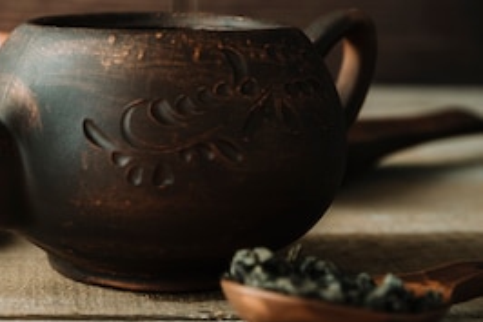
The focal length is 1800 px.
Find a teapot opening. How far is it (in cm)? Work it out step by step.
Location: (155, 22)
Edges: (29, 20), (284, 26)
Apparent span = √((284 − 29)² + (26 − 20)²) = 255 px
Actual span ≈ 9.4 cm
Distance = focal length × actual span / apparent span = 1800 × 9.4 / 255 = 66.4 cm
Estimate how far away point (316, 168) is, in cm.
60.0
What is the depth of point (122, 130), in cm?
58.5
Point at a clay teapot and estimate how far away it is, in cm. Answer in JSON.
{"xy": [140, 135], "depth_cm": 58.3}
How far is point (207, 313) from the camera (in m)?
0.59
